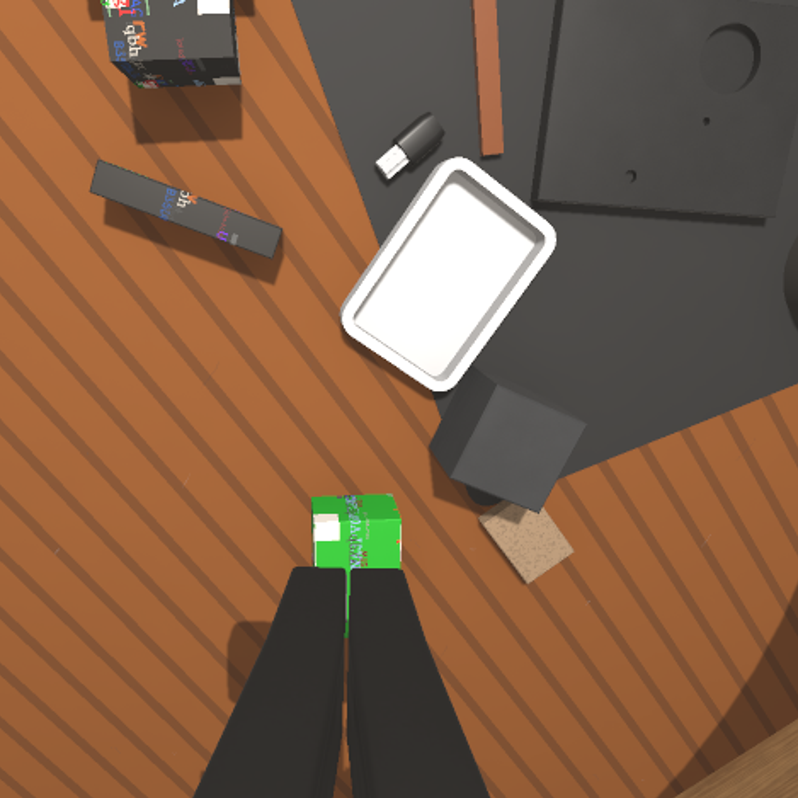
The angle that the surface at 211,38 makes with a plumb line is 90 degrees.
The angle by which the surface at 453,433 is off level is 90 degrees.
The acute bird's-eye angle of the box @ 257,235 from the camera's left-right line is 21 degrees.
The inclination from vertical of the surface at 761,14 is 90 degrees.
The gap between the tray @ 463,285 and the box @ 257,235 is 1.9 inches.
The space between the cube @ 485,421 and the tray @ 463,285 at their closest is 0.2 inches.
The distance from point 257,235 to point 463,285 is 5.1 inches.
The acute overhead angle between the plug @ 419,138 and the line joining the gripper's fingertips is 41 degrees.
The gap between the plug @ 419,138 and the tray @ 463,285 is 0.4 inches.
